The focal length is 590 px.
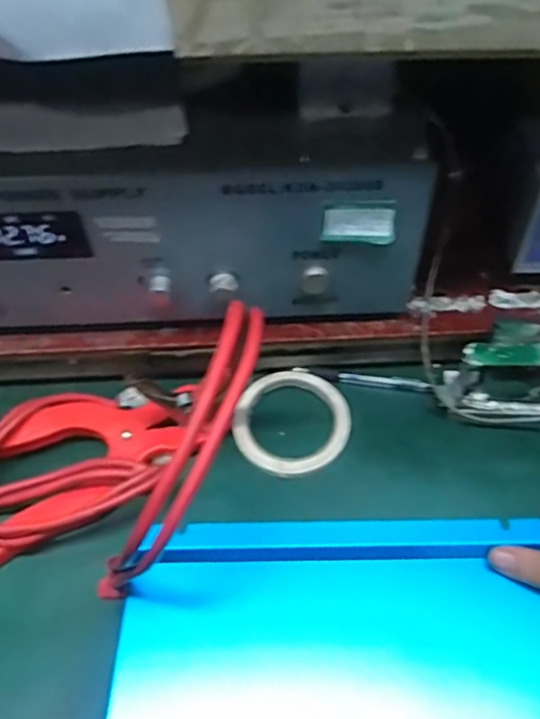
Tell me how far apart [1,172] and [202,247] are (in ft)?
0.439

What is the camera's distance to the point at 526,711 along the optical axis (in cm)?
32.7

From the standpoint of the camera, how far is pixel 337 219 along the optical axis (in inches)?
16.47

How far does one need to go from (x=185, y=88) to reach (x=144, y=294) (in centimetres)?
15.1

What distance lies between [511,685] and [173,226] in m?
0.369

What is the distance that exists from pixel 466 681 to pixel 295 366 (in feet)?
0.927

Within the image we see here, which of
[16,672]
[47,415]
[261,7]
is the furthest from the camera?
[47,415]

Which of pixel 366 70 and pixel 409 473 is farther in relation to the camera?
pixel 409 473

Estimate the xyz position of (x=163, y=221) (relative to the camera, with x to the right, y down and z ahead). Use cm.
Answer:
(-7.2, -9.3, 41.8)

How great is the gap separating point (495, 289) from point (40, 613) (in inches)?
17.81

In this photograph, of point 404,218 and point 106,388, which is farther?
point 106,388

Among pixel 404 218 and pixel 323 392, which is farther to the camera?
pixel 323 392

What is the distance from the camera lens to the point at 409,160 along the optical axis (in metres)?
0.398

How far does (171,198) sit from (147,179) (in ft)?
0.063

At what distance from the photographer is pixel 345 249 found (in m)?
0.435

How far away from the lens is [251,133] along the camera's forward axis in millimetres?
462

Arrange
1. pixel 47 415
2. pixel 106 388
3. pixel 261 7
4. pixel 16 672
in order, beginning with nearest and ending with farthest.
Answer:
pixel 261 7
pixel 16 672
pixel 47 415
pixel 106 388

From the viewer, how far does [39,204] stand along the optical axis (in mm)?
409

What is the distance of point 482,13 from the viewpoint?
0.299 meters

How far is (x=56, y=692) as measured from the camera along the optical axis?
1.287 ft

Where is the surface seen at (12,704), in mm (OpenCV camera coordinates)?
(-172, 231, 388)

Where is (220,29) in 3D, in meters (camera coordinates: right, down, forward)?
(-0.024, -0.161, 0.306)

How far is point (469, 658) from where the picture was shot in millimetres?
359
